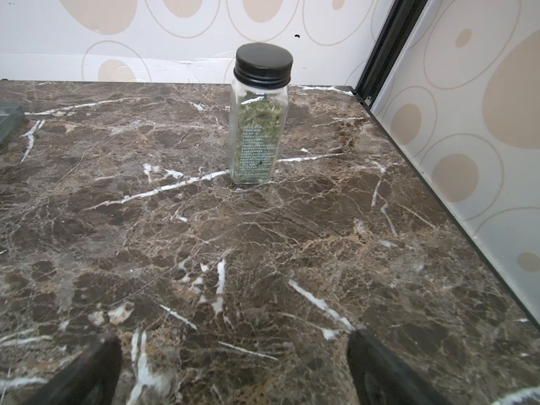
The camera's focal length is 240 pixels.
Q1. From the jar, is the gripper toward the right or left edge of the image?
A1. left

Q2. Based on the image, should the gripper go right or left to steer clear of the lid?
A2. left

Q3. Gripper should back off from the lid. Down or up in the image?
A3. down

